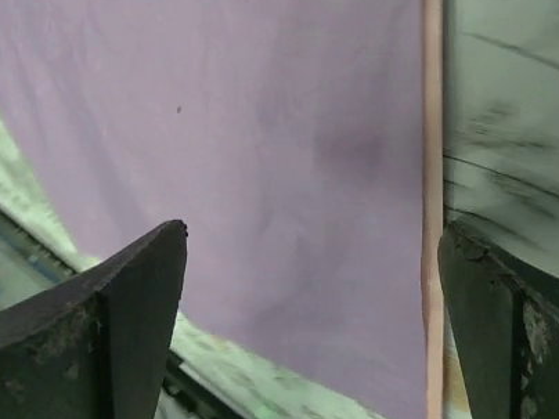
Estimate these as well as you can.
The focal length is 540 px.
Estimate how far from the lens the paper seen at <197, 44> is. Spell it out.
Answer: One hundred sixty-eight millimetres
What's the camera's distance to the surface at <235, 356>? Spell it out.
Answer: Three hundred fifty-four millimetres
I want to know how far the surface at <260, 291> is from the camera. Spell it out.
Answer: Two hundred sixty-three millimetres
What's the camera depth reading for the surface at <264, 103>? Spell it out.
Answer: One hundred sixty-six millimetres
Depth of the surface at <431, 350> from the viewer? Spell it out.
Answer: One hundred ninety-eight millimetres
Quick check: how far is the paper seen at <197, 44> from the surface at <464, 256>? Spell it out.
Answer: One hundred three millimetres
Is it the case that the surface at <464, 256> is closer to the camera than the surface at <259, 32>? Reply YES or NO.
Answer: YES
